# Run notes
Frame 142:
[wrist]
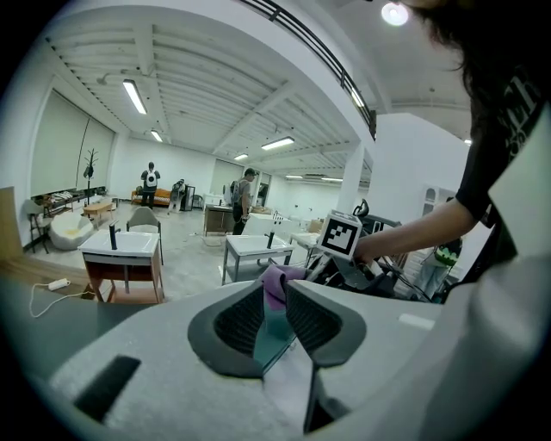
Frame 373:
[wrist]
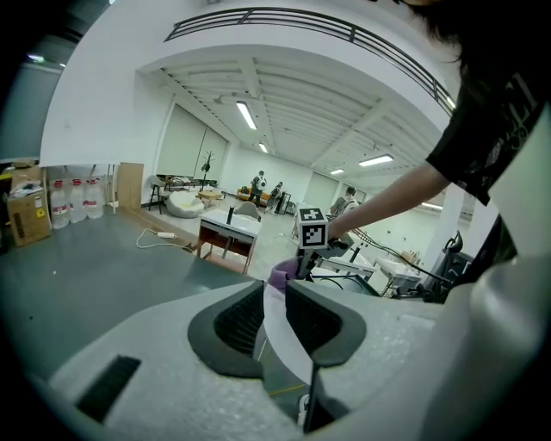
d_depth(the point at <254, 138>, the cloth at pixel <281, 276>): 445 cm.
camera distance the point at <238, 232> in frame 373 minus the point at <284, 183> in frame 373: -393 cm.
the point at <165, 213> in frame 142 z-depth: 372 cm.
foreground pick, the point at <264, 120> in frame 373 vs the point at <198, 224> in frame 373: The point at <198, 224> in frame 373.
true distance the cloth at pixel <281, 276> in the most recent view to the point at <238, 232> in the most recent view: 96 cm.
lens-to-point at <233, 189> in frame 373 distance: 531 cm.
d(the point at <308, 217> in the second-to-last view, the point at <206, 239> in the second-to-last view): 375 cm.
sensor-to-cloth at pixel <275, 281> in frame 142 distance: 25 cm.
